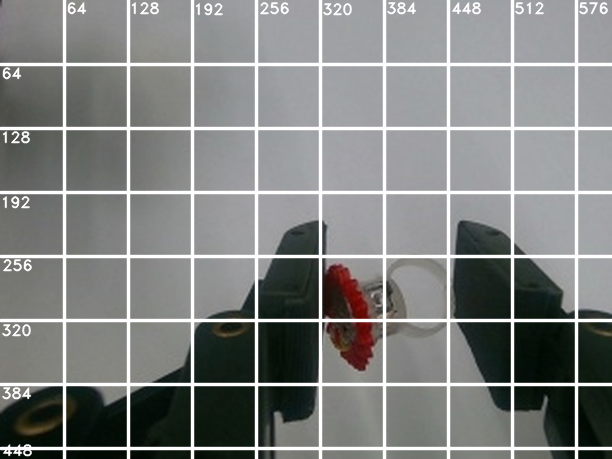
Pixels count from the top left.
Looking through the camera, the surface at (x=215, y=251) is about 185 mm away.
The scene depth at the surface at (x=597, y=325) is 61 mm.
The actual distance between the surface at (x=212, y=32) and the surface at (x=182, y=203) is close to 122 mm.
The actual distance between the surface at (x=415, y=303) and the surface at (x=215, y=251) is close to 86 mm.
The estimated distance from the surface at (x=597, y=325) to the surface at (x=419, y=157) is 152 mm.
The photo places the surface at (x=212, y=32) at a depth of 258 mm.
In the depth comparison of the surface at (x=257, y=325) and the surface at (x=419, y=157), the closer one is the surface at (x=257, y=325).
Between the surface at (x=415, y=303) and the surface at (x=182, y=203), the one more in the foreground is the surface at (x=415, y=303).
